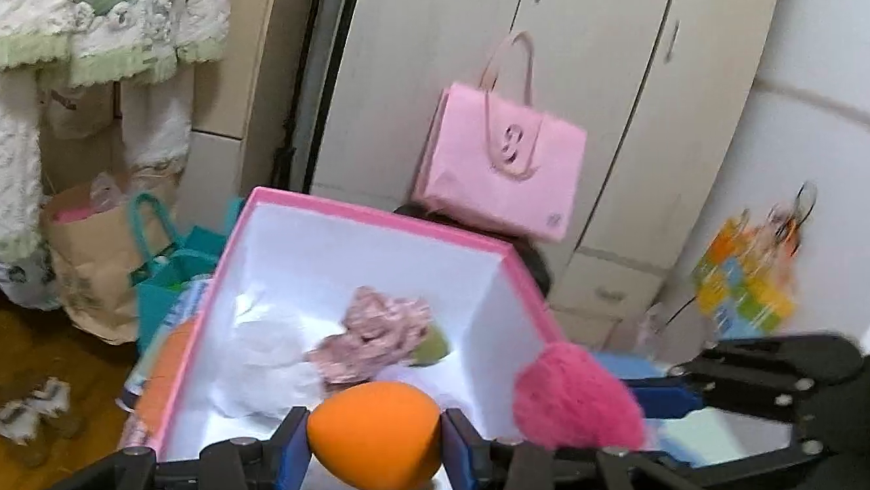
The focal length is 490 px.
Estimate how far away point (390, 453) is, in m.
0.131
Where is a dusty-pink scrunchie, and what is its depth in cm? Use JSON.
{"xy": [380, 330], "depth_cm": 29.5}
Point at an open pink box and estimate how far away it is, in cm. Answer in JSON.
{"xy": [262, 209], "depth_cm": 35.0}
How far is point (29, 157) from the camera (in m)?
0.629
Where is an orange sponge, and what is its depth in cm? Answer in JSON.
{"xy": [376, 435], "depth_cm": 13.2}
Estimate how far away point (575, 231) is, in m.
1.153
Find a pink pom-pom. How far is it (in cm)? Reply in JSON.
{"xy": [577, 399], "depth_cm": 16.2}
